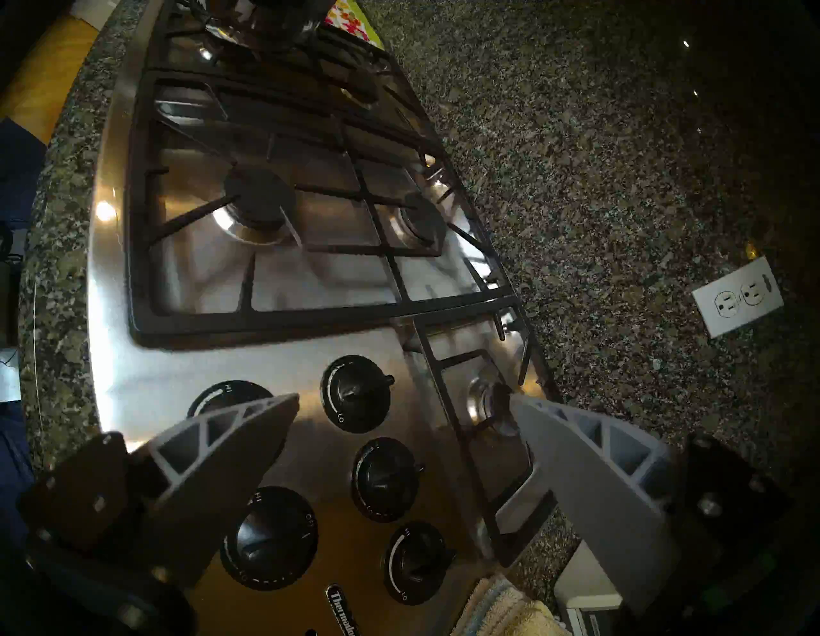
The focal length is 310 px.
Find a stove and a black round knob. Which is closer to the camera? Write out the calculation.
Stove: pixel (286, 266), depth ≈ 30.3 cm
Black round knob: pixel (354, 385), depth ≈ 26.4 cm
Compare the depths: 26.4 < 30.3
Closer: black round knob
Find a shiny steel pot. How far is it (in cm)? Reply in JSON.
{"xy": [260, 25], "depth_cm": 31.9}
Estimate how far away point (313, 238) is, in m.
0.30
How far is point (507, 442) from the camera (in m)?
0.36
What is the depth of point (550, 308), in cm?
51.4
